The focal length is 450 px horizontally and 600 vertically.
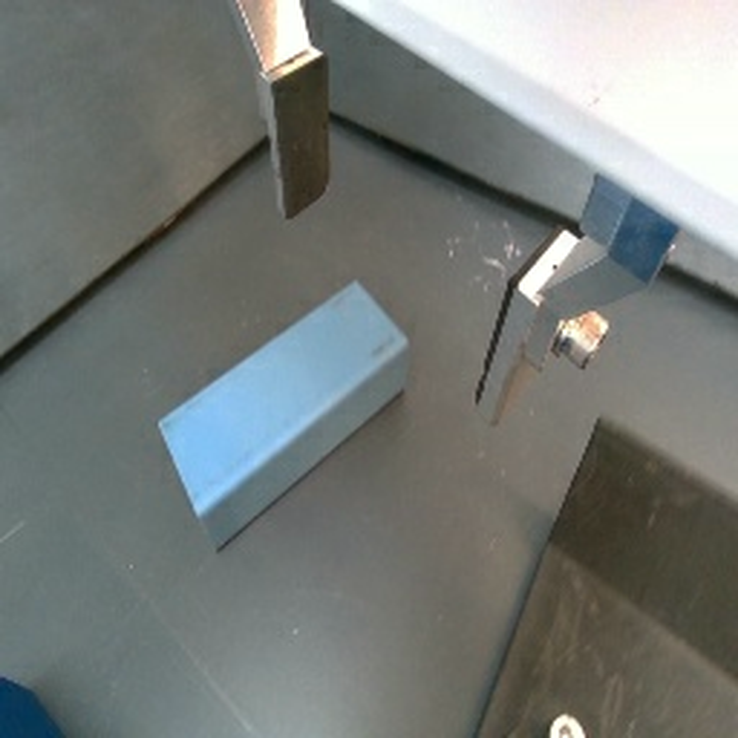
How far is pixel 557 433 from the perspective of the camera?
201 millimetres

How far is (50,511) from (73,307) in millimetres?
99

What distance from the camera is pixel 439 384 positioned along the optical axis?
0.22m

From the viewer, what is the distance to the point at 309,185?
16.0 cm

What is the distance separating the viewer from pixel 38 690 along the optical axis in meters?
0.16

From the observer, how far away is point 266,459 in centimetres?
17.2

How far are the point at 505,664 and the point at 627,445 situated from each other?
70 mm

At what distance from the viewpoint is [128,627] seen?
16.6 centimetres

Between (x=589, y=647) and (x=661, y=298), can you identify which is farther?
(x=661, y=298)

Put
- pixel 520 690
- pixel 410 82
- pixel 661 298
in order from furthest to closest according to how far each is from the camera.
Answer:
pixel 410 82 → pixel 661 298 → pixel 520 690

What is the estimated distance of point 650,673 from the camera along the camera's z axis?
147mm

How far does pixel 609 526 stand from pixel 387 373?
0.10 meters

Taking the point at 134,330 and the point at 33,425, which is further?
the point at 134,330

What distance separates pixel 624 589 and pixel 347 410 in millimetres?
114

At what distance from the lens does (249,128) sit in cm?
31.0

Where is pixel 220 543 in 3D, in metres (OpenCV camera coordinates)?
(-0.055, 0.051, 0.178)

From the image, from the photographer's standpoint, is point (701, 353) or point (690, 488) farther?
point (701, 353)

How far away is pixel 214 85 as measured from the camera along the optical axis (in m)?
0.30

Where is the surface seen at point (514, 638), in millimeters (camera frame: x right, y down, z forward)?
(53, 69, 154)

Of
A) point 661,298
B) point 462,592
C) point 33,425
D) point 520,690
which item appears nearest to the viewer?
point 520,690

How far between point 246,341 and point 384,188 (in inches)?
4.95

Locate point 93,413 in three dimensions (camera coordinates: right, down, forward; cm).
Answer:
(-12.8, 1.5, 21.5)

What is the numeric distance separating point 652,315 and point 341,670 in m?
0.20
